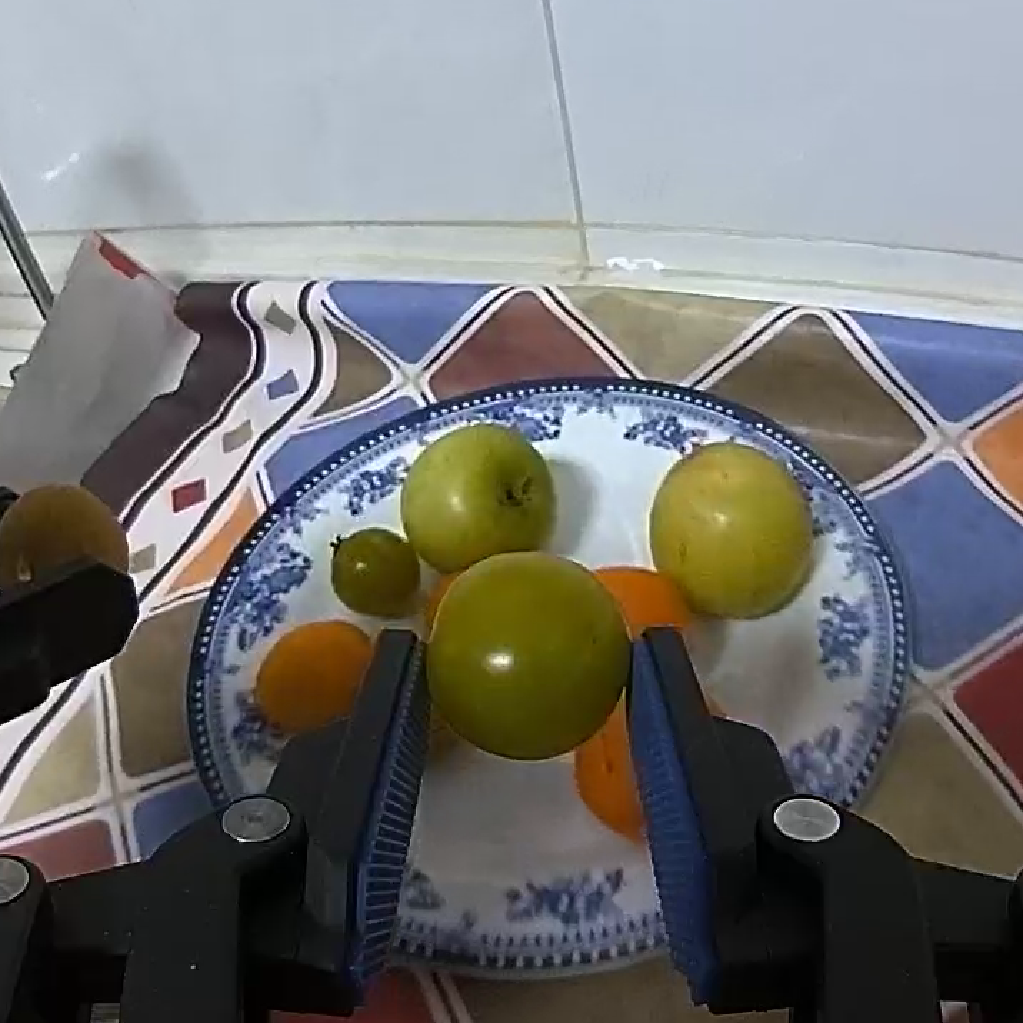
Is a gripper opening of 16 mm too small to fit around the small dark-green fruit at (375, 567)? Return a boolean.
True
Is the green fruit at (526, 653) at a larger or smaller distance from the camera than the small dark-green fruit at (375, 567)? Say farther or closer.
closer
